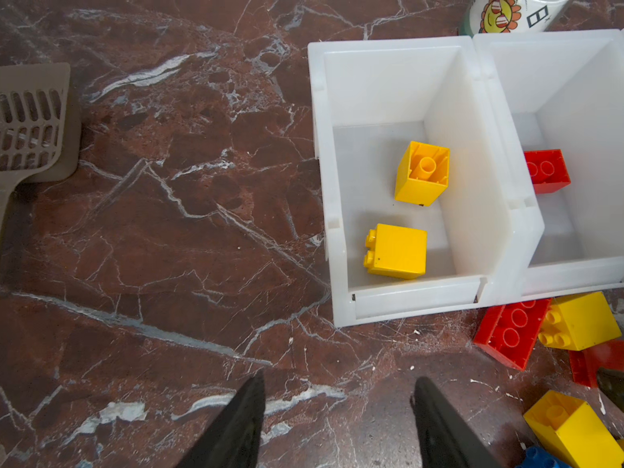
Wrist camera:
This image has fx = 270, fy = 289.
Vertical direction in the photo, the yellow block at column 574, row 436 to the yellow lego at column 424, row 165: up.
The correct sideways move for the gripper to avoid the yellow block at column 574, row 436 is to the left.
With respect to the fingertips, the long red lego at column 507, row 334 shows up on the right side of the frame.
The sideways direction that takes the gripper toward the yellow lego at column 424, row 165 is right.
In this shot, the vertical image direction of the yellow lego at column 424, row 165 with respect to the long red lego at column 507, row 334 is up.
